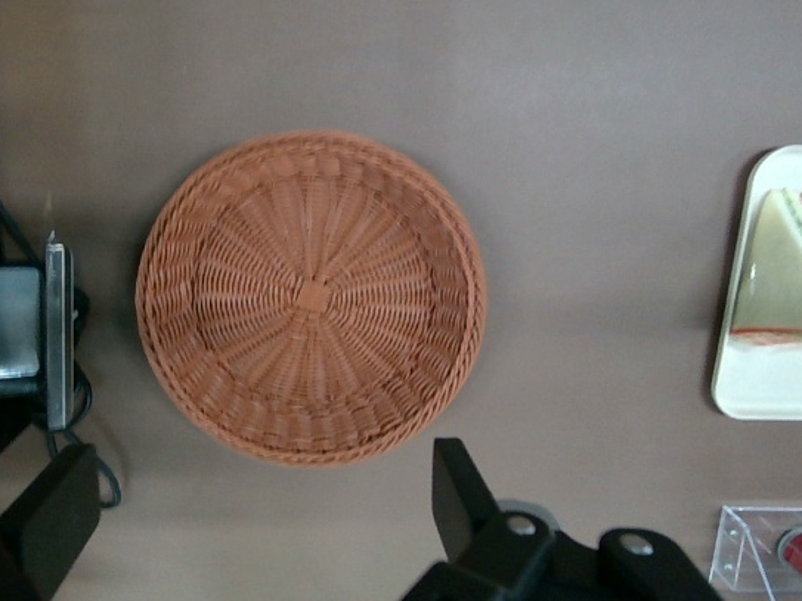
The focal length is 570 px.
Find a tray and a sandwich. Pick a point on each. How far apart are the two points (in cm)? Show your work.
Tray: pixel (755, 395), depth ≈ 56.5 cm
Sandwich: pixel (776, 288), depth ≈ 53.4 cm
Gap across the image ≈ 10.8 cm
Depth gap = 56.5 - 53.4 = 3.1 cm
Straight-line distance = √(gap across the image² + depth gap²) = √(10.8² + 3.1²) = 11.2 cm
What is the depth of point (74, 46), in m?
0.483
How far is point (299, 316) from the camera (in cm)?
52.3
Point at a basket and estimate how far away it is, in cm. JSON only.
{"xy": [310, 299], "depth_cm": 51.9}
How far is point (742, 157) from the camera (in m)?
0.517
